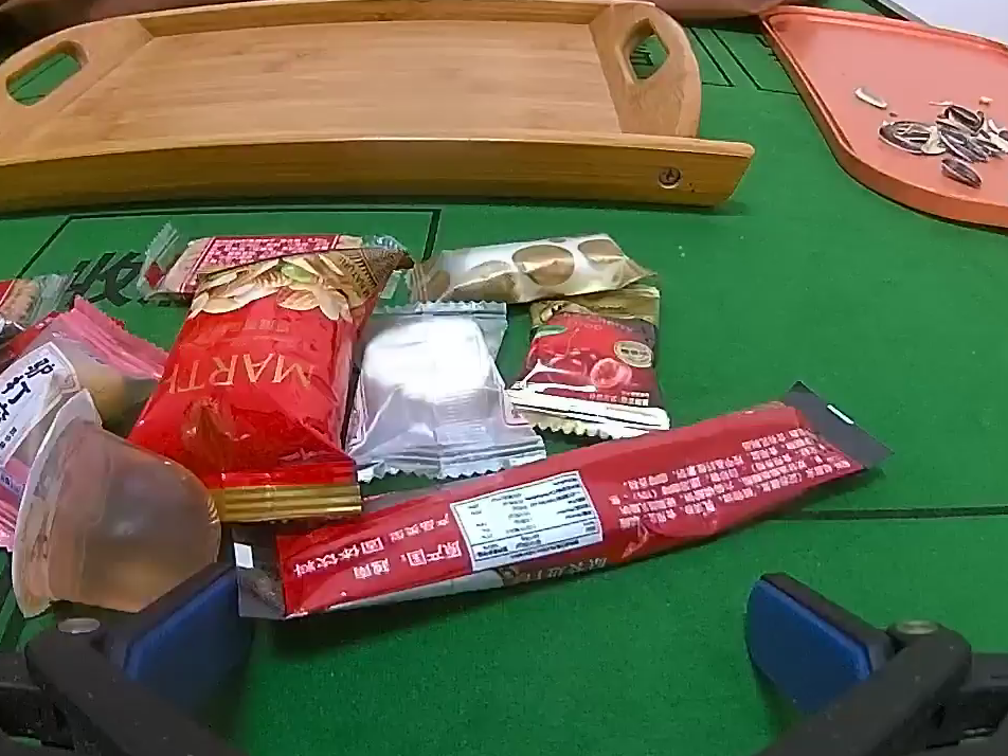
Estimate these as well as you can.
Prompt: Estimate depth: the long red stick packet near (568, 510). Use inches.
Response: about 6.4 in

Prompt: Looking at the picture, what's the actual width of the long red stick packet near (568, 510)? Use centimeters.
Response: about 2.5 cm

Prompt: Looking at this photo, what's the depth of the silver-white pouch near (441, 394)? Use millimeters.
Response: about 184 mm

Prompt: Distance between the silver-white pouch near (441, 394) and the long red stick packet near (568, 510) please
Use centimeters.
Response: about 4.3 cm

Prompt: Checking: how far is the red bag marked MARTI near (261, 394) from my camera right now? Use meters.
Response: about 0.162 m

